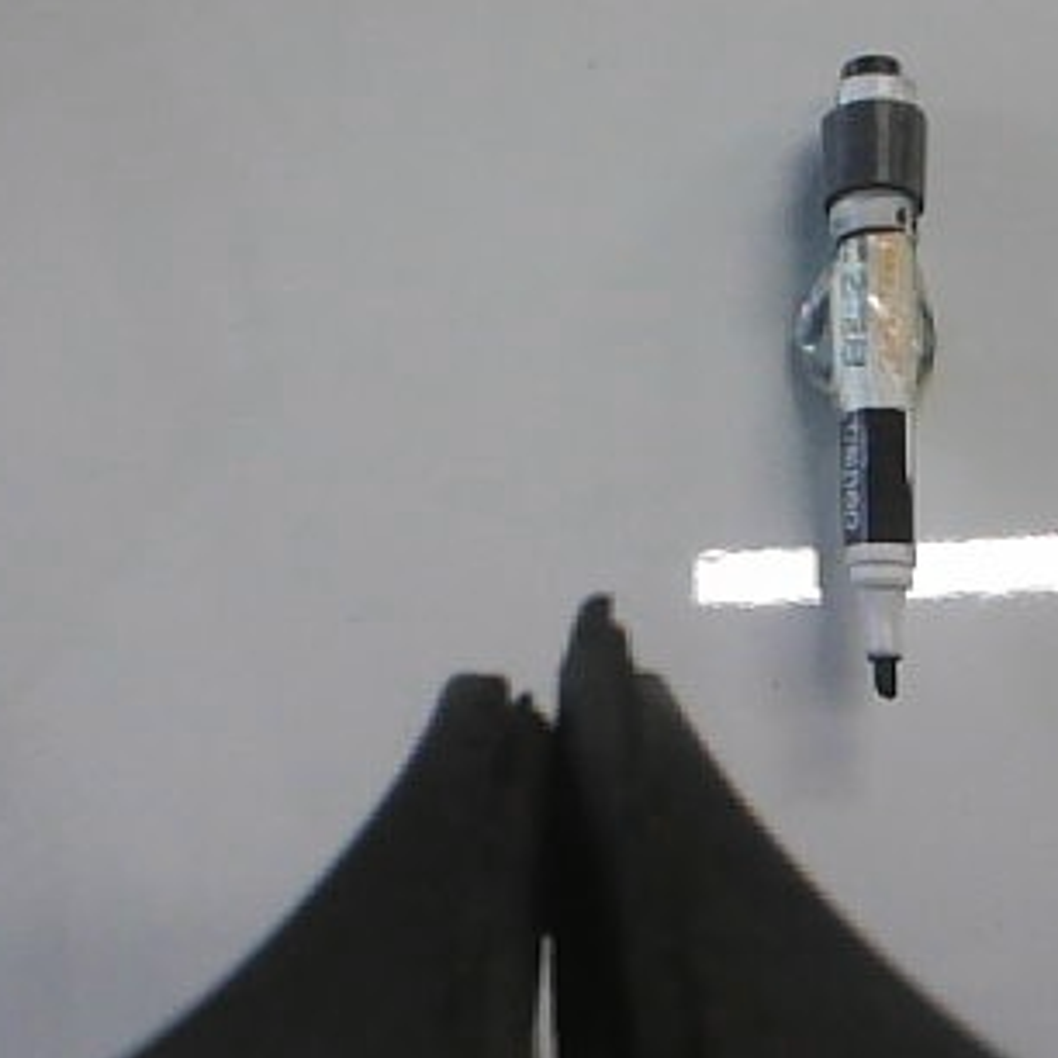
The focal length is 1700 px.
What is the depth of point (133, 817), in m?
0.36
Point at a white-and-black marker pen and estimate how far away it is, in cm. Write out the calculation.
Location: (879, 129)
Endpoints: (872, 56), (888, 696)
Size in pixels = √((888 - 872)² + (696 - 56)²) = 640 px
Real size ≈ 13.6 cm
Depth = focal length · real size / size in pixels = 1700 · 13.6 / 640 = 36.1 cm
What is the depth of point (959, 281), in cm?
38.7
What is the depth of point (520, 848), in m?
0.09
